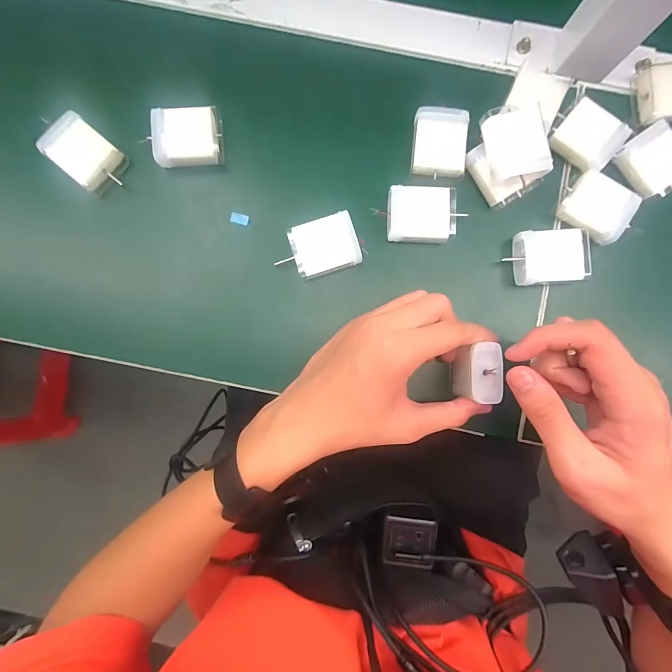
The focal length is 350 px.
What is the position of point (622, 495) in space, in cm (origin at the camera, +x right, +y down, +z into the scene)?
(15.9, 8.8, 19.7)

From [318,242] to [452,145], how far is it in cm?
13.0

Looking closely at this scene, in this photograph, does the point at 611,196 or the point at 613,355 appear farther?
the point at 611,196

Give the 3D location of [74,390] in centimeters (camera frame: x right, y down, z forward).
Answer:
(-69.5, 14.5, 94.2)

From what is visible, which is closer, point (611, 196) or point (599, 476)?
point (599, 476)

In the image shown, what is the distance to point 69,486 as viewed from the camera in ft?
3.310

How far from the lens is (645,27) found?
9.57 inches

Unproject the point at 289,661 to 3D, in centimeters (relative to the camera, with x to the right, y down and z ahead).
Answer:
(-3.4, 23.6, 25.7)

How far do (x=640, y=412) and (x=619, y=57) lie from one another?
0.889 feet

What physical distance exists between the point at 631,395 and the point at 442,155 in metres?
0.209

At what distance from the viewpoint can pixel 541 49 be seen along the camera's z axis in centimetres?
29.3

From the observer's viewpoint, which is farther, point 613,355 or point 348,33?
point 348,33

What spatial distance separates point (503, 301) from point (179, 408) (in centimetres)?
117.7

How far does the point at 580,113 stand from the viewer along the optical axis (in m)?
0.278

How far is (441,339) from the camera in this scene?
0.226 metres

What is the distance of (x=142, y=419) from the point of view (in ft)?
3.757

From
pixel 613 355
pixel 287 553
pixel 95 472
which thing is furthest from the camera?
pixel 95 472

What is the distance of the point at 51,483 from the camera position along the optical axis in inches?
37.77

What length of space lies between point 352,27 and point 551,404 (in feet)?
1.077

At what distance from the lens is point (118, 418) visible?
3.552 ft

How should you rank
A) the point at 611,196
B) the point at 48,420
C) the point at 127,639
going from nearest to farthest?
the point at 127,639
the point at 611,196
the point at 48,420

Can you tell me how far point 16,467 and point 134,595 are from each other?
89.0 centimetres

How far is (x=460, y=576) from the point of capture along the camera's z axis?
12.64 inches
